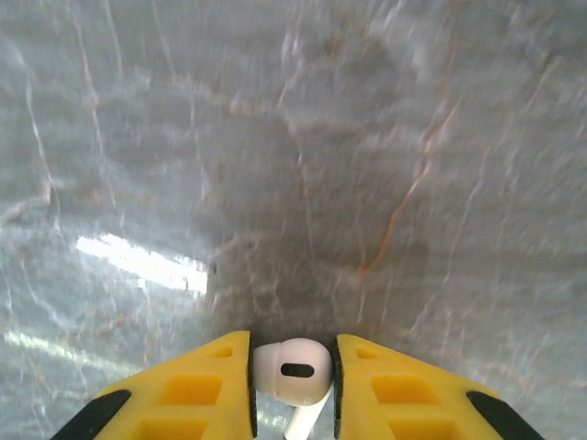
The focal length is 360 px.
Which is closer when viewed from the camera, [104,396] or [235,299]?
[104,396]

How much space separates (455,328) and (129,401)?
7.4cm

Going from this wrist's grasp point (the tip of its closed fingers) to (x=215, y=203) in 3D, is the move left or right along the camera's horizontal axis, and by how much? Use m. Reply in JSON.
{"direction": "left", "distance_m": 0.019}

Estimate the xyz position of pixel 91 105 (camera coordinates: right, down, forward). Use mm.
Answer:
(-45, -24, 77)

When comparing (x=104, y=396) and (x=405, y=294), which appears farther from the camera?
(x=405, y=294)

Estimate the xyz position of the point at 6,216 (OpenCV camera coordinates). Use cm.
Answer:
(-7.1, 0.0, 8.7)

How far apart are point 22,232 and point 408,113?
0.315 feet

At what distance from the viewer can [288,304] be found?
9.0cm

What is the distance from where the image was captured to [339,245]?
8.4 centimetres

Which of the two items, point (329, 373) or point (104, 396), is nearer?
point (104, 396)

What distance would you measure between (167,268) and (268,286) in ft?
0.084

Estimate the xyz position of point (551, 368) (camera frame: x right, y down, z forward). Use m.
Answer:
(0.066, 0.039, 0.092)

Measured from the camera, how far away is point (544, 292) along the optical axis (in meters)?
0.085

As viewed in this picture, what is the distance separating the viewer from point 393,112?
73 millimetres

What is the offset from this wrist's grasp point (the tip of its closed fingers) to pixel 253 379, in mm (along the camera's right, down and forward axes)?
(-11, 3, -9)

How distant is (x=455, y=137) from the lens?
0.244ft

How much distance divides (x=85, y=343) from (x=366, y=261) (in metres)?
0.080

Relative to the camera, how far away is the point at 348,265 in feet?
0.281

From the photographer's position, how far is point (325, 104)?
74 mm

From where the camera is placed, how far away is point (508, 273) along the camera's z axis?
0.084 m

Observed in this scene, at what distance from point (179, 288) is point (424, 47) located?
0.256 ft

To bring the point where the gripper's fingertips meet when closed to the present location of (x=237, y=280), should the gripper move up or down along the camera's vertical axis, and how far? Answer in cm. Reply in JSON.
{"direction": "up", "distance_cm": 2.0}

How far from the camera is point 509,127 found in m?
0.073

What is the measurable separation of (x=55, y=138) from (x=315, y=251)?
6.5 centimetres

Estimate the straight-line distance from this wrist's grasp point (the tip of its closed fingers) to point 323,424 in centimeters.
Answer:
2.8
